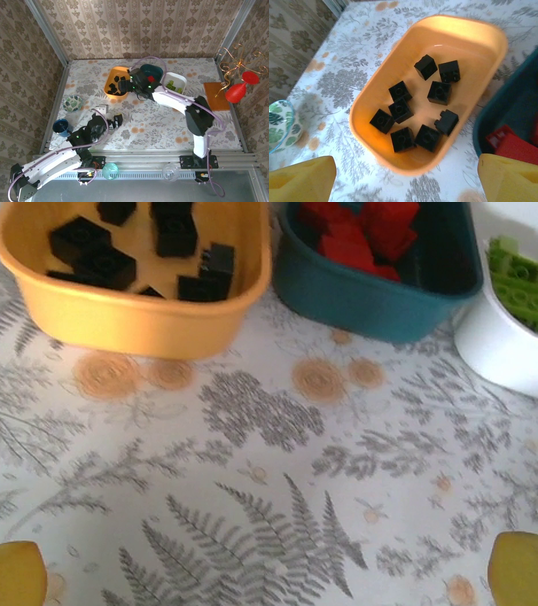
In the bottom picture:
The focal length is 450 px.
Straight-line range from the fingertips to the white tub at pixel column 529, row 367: 32.1 cm.
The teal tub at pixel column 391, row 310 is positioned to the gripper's right.
